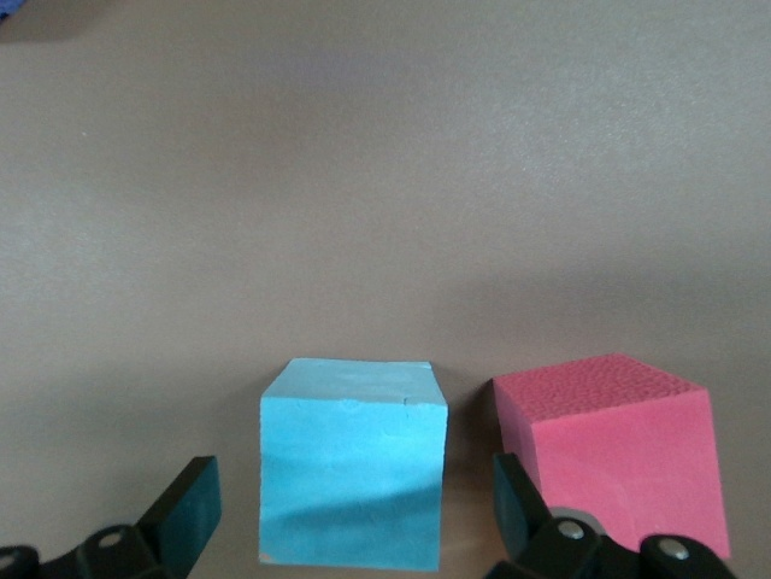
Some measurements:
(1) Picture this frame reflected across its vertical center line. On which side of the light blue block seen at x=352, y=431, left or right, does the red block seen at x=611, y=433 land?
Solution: left
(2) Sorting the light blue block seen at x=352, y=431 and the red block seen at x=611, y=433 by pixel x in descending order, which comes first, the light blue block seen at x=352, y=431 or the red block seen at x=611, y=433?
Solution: the red block
